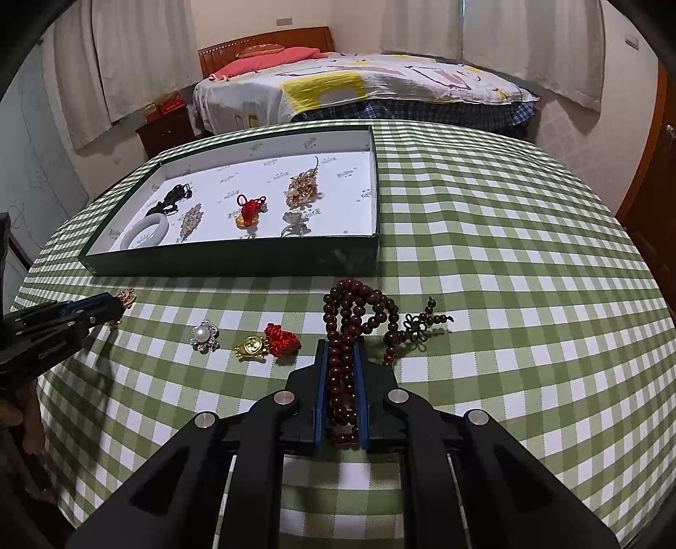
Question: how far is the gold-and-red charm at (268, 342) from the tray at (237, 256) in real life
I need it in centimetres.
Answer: 6.3 centimetres

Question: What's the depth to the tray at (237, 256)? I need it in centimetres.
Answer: 16.3 centimetres

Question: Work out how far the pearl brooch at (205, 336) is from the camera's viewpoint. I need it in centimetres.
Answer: 14.5 centimetres

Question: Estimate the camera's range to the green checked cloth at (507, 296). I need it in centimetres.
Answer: 15.2 centimetres

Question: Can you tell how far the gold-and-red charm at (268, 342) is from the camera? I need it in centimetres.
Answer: 13.9 centimetres

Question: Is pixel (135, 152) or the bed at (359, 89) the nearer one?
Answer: The bed at (359, 89)

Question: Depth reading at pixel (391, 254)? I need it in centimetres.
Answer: 18.4 centimetres

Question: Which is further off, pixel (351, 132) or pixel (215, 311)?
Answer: Pixel (351, 132)

